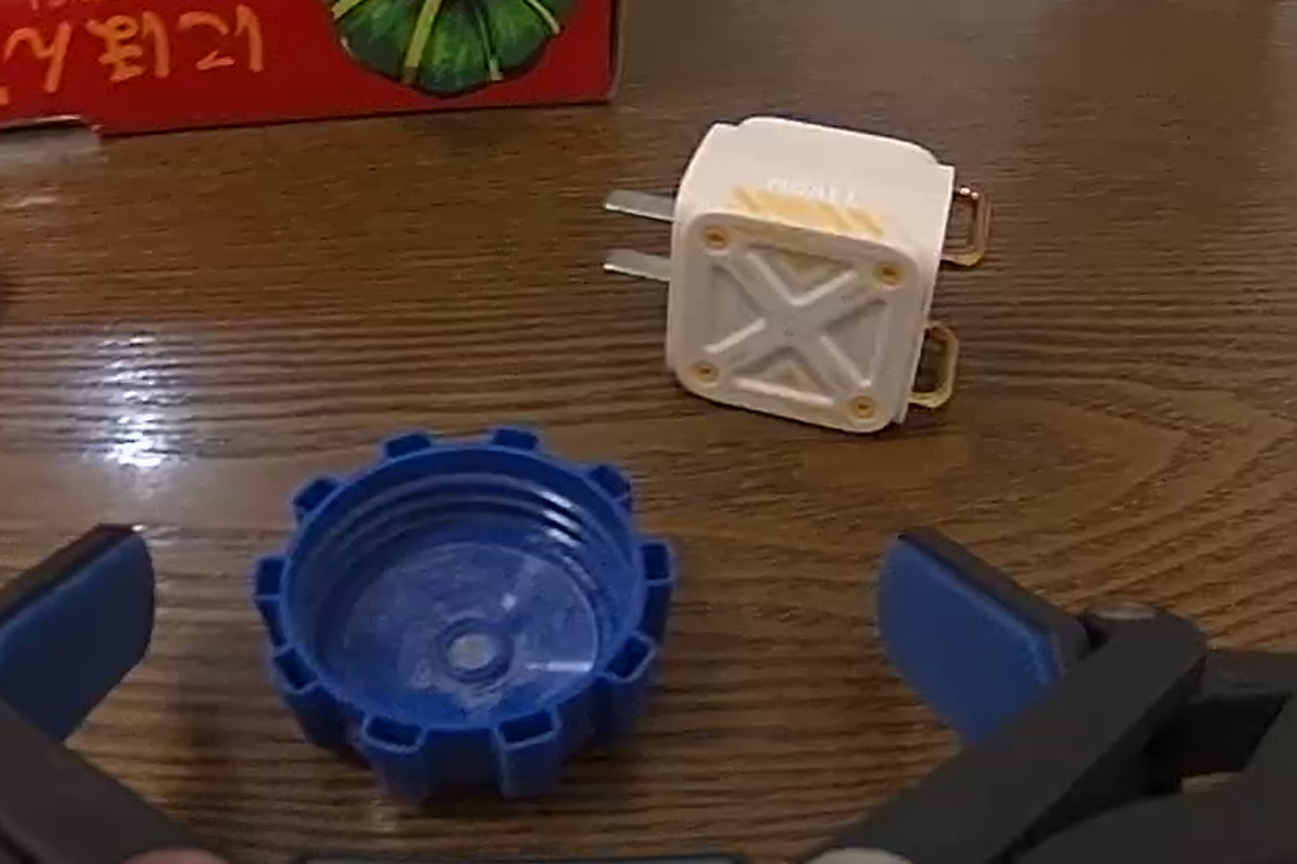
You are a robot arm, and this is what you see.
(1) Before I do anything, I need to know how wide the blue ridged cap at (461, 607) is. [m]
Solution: Just about 0.051 metres.
